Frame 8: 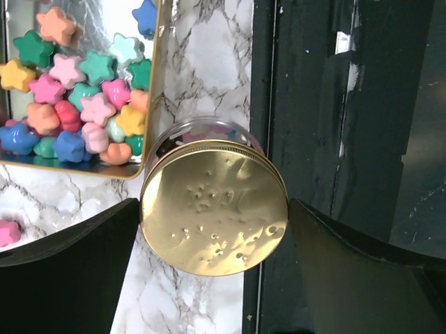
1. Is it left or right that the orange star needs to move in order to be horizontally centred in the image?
Right
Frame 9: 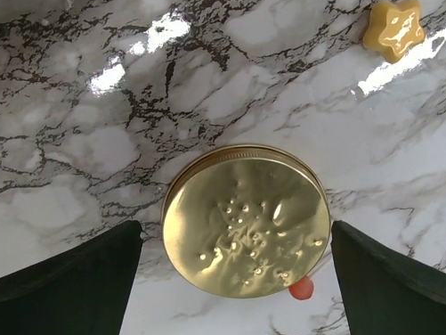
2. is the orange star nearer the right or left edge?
Right
